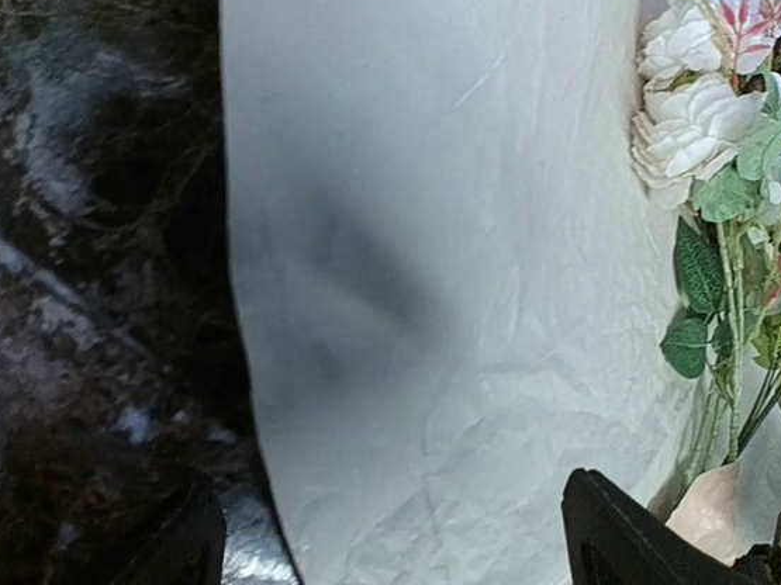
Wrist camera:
From the camera's view, if a tape measure were pulled out from the flower near 687,131 to reach the gripper, which way would it extend, right or left?
Answer: left
Seen from the wrist camera, if the arm fetches the flower near 687,131 and brings it back to the gripper's starting point, is the trip back a move to the left?
Answer: yes
